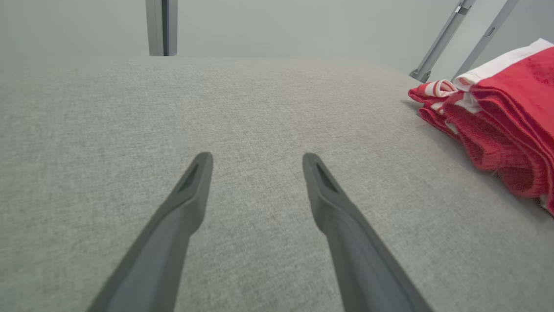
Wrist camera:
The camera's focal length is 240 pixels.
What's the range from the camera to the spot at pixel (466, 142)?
About 0.265 m.
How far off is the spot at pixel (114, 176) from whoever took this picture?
Close to 0.132 m.
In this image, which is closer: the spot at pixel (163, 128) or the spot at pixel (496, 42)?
The spot at pixel (163, 128) is the nearer one.
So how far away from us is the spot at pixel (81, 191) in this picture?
Roughly 0.121 m from the viewpoint.
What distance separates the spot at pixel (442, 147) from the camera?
It's roughly 0.254 m from the lens.
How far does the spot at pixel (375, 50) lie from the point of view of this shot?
I'd say 0.856 m.
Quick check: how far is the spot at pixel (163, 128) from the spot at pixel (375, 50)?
Looks like 0.888 m.
